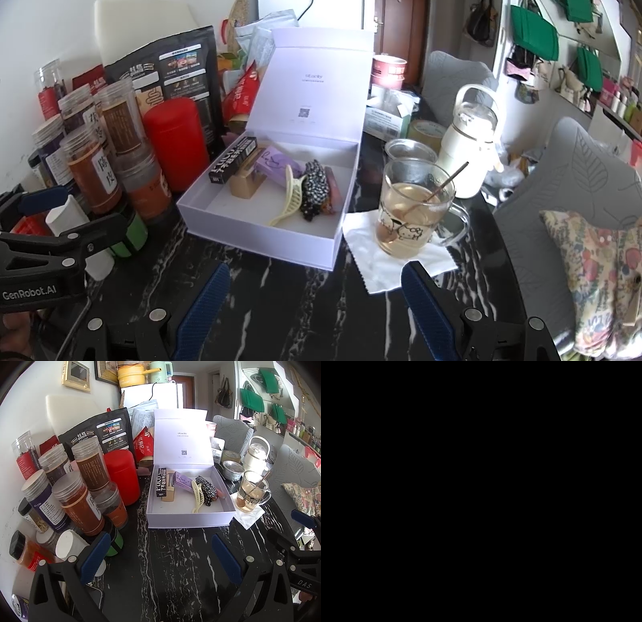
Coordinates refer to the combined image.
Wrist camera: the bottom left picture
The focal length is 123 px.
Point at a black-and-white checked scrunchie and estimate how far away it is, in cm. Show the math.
Position in the image: (208, 489)
Endpoints: (201, 476), (213, 501)
Size in the image = √((213 - 201)² + (501 - 476)²) = 28 px
Real size ≈ 8.4 cm
Distance from the camera = focal length · real size / size in the image = 123 · 8.4 / 28 = 36.9 cm
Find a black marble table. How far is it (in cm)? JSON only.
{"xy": [170, 561], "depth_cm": 24.7}
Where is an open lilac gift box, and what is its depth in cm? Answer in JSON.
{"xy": [191, 520], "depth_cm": 28.4}
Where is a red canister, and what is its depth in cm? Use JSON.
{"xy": [122, 477], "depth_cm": 30.2}
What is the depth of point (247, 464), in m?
0.385
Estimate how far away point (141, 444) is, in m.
0.450
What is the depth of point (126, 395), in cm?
72.7
